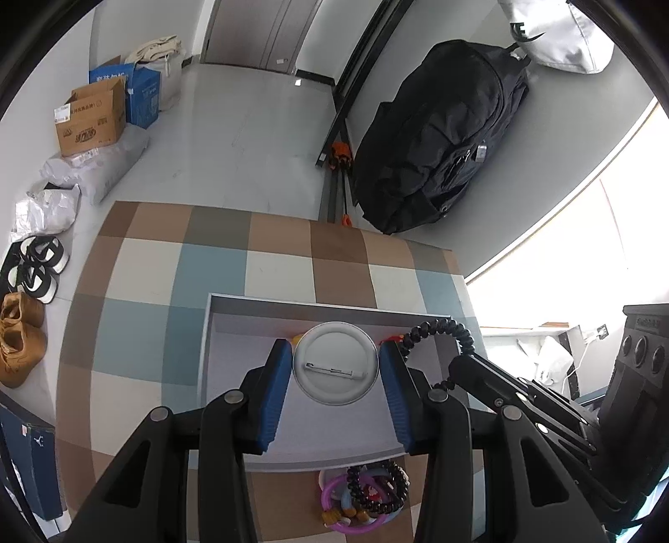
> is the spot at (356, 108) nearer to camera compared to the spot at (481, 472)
no
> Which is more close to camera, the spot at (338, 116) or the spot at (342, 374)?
the spot at (342, 374)
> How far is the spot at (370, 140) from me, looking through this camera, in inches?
around 20.0 inches
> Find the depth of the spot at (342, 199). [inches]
around 37.4 inches
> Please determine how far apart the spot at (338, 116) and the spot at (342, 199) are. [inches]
around 14.1 inches
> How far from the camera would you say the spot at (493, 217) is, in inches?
around 15.2 inches
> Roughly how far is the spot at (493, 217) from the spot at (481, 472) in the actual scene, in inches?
around 15.7 inches
